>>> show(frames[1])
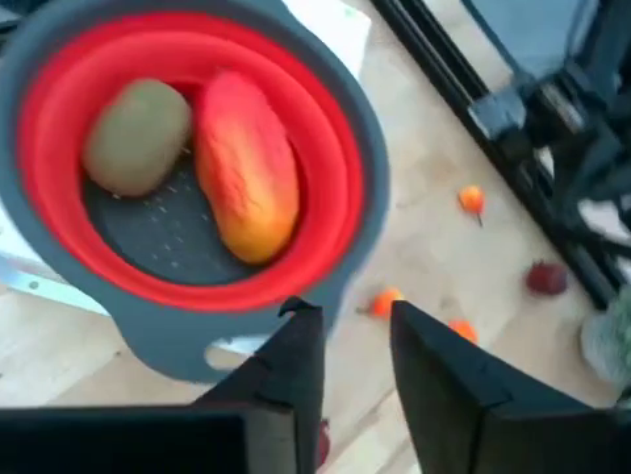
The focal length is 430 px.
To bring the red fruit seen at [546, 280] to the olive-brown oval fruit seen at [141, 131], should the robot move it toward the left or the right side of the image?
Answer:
Left
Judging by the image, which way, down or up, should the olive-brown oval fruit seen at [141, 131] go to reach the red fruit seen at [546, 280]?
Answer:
Down
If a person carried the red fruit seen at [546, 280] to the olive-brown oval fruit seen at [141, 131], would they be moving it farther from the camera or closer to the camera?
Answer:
Closer
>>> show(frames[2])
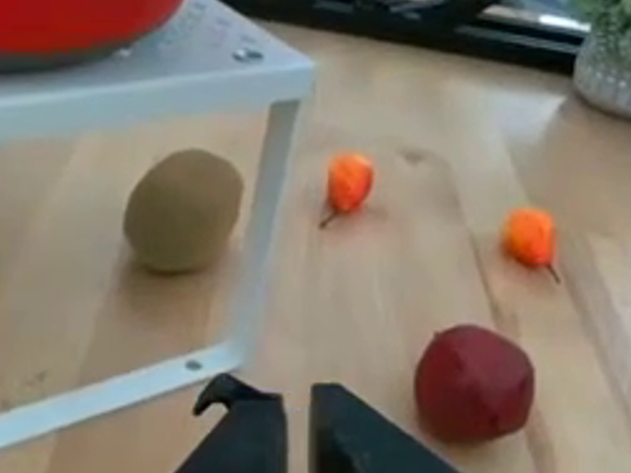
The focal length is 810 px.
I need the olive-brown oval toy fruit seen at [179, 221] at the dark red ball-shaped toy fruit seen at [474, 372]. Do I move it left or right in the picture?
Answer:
Right
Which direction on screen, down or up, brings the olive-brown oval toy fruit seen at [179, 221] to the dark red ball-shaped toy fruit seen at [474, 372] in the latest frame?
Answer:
Down
